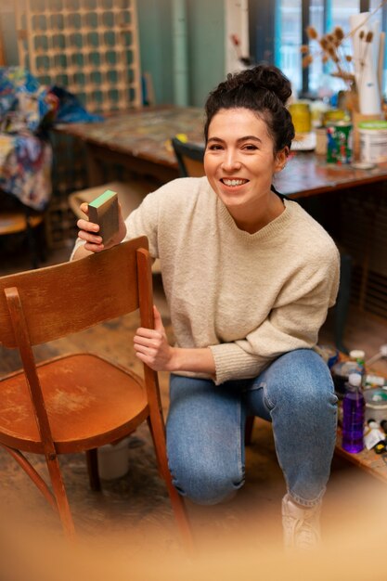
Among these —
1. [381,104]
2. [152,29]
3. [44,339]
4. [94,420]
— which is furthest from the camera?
[152,29]

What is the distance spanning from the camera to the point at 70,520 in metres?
1.09

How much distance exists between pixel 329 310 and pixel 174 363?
1446mm

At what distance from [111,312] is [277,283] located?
0.34 m

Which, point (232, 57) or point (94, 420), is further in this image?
point (232, 57)

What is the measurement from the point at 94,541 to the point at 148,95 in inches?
147

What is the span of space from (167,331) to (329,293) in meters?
1.33

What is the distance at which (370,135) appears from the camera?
7.23ft

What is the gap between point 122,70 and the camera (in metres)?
3.57

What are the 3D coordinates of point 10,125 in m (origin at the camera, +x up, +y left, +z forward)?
(0.78, 0.87, 3.12)

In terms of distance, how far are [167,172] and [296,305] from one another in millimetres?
1377

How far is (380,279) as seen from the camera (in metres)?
2.69

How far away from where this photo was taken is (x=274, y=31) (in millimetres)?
3283

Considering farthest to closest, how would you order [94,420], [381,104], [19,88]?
[19,88]
[381,104]
[94,420]

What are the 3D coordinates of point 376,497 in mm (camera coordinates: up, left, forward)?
(-86, -75, 271)

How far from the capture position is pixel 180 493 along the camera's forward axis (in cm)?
133

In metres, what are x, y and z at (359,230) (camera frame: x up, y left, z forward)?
(0.25, -0.69, 2.73)

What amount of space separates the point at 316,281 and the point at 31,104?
2.31 meters

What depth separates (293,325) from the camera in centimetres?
133

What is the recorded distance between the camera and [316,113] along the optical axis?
2.78 meters

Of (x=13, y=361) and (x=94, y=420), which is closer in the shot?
(x=94, y=420)

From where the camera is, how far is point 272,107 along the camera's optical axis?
1.20m
